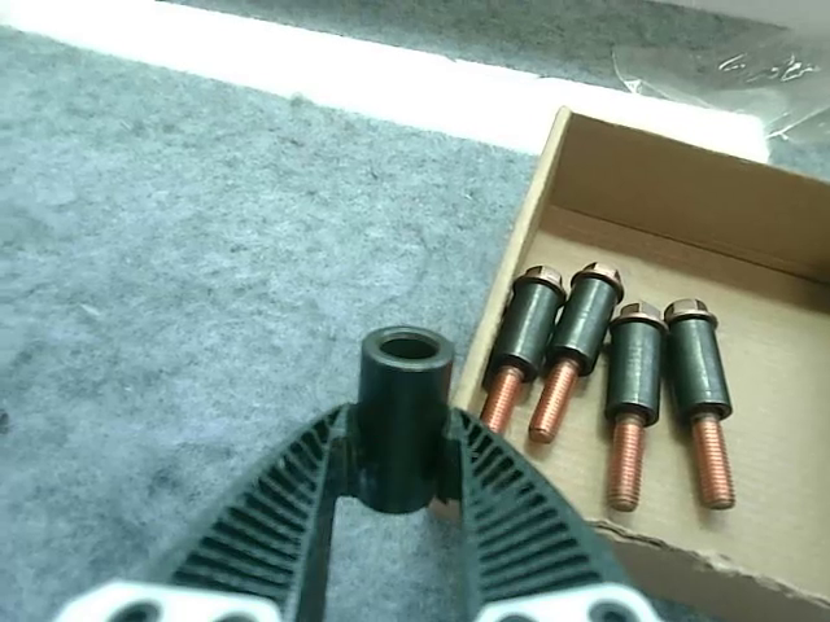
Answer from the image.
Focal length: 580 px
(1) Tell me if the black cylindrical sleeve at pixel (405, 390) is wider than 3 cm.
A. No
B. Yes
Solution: A
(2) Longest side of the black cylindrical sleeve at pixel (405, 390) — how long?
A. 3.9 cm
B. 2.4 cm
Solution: A
